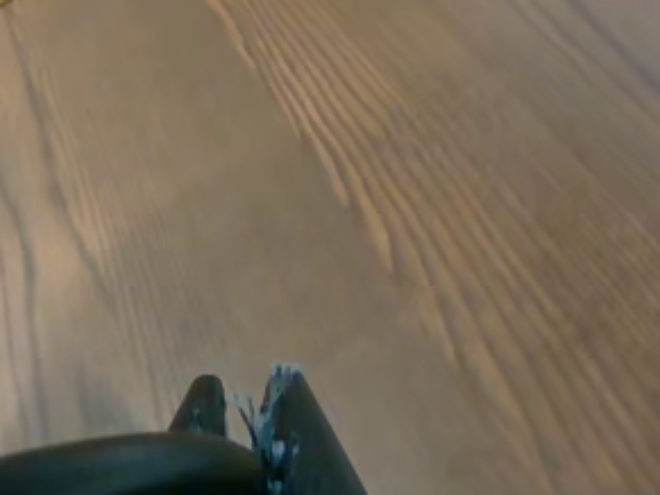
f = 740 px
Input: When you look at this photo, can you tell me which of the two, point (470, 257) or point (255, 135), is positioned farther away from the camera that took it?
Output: point (255, 135)
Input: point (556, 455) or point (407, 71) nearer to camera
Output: point (556, 455)
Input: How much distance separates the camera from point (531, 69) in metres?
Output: 0.541
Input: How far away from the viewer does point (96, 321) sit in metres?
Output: 0.522
